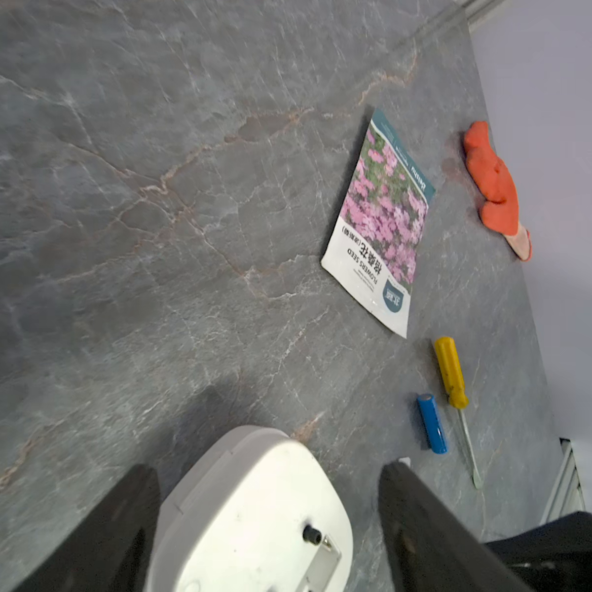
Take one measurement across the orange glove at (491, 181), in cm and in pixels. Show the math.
Actual span ≈ 18.4 cm
Edge pixels: (474, 122), (510, 245)
Span in pixels = √((510 − 474)² + (245 − 122)²) = 128 px
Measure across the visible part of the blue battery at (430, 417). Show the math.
Actual span ≈ 5.1 cm
Edge pixels: (424, 393), (439, 453)
Span in pixels = √((439 − 424)² + (453 − 393)²) = 62 px
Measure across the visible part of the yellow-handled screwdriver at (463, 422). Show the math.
Actual span ≈ 16.3 cm
Edge pixels: (442, 337), (480, 488)
Span in pixels = √((480 − 442)² + (488 − 337)²) = 156 px
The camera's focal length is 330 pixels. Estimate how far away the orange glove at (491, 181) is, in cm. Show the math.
Depth = focal length × actual span / span in pixels = 330 × 18.4 / 128 = 47.4 cm
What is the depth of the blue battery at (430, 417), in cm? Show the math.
Depth = focal length × actual span / span in pixels = 330 × 5.1 / 62 = 27.1 cm
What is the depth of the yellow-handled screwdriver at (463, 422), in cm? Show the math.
Depth = focal length × actual span / span in pixels = 330 × 16.3 / 156 = 34.5 cm
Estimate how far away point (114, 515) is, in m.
0.073
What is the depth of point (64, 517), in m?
0.134
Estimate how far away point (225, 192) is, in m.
0.202
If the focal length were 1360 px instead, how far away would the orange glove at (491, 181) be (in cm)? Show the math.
Depth = focal length × actual span / span in pixels = 1360 × 18.4 / 128 = 195.5 cm
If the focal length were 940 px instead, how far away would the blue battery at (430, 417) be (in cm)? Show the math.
Depth = focal length × actual span / span in pixels = 940 × 5.1 / 62 = 77.3 cm
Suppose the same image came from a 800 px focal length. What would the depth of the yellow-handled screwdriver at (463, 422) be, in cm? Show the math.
Depth = focal length × actual span / span in pixels = 800 × 16.3 / 156 = 83.6 cm
